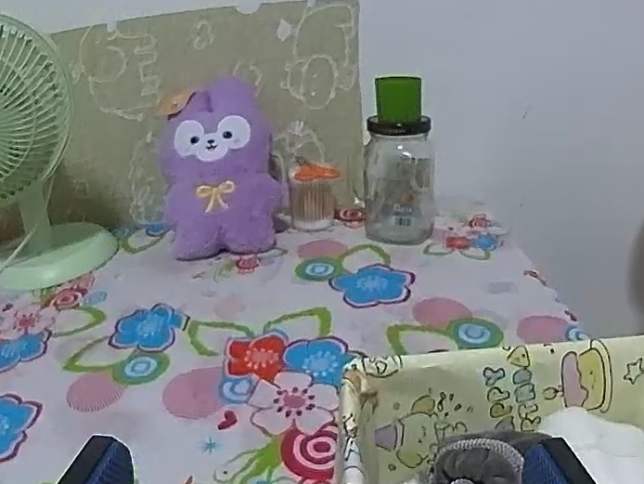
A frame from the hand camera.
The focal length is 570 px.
From the image, the width of the purple plush toy at [225, 198] is estimated at 12 cm.
The depth of the purple plush toy at [225, 198] is 62 cm.
